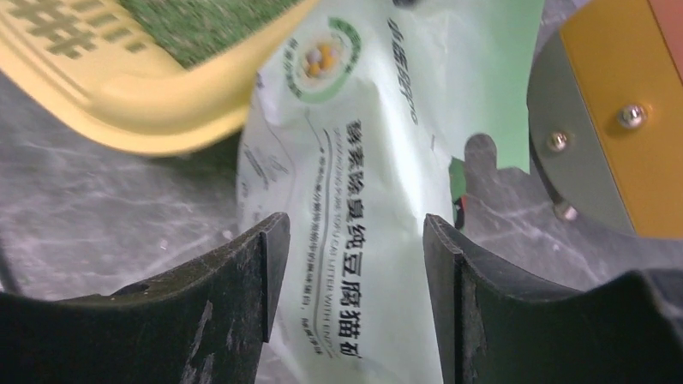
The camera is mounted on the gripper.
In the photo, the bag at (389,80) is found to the right of the gripper.
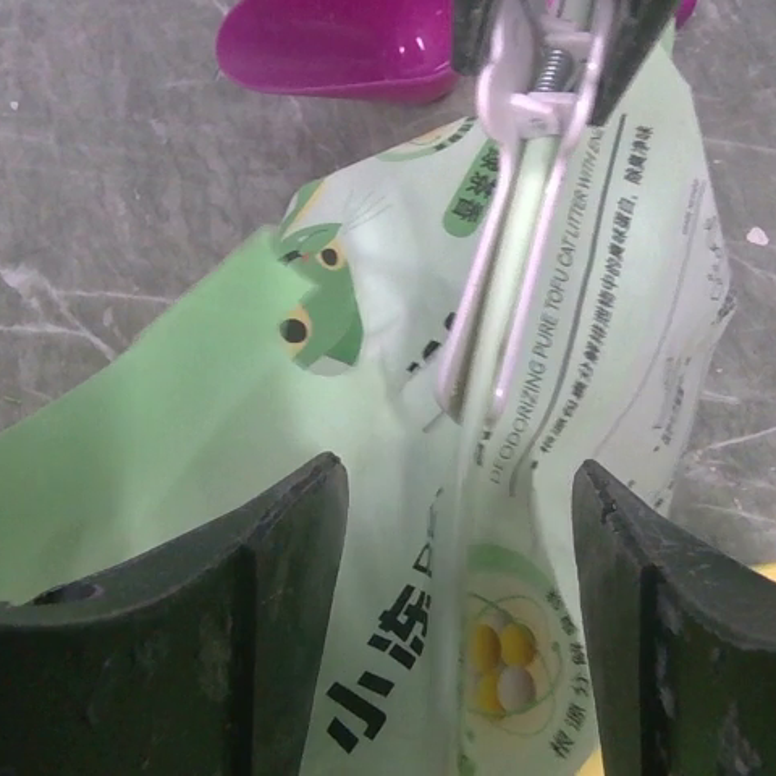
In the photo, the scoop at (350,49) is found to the left of the gripper.
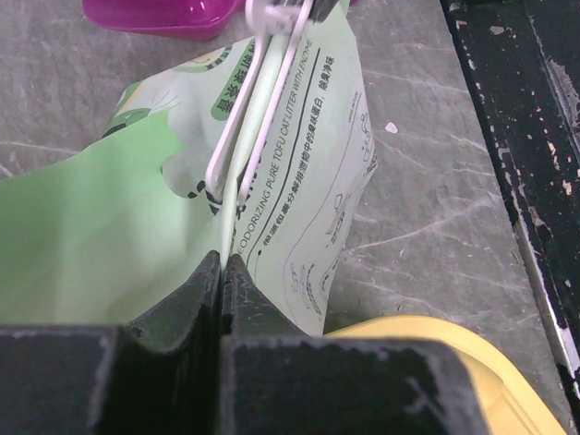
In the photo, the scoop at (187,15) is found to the left of the gripper.
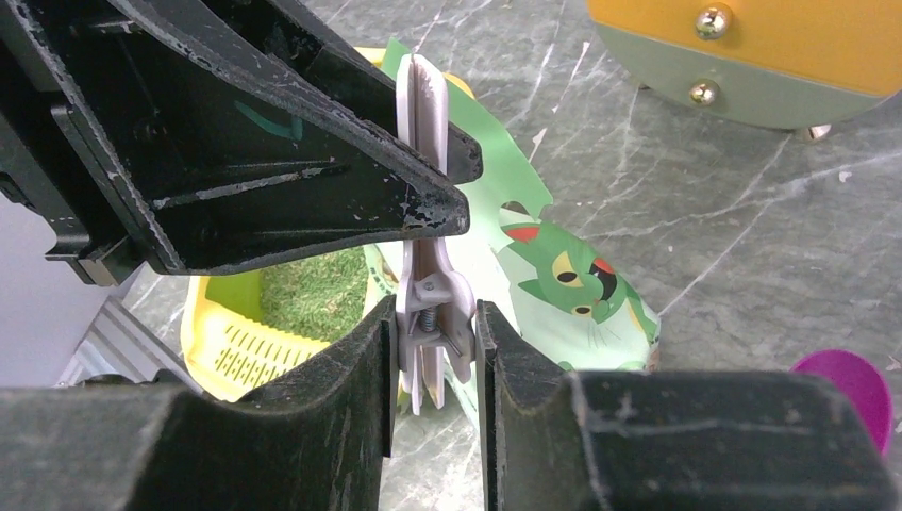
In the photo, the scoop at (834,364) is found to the right of the gripper.
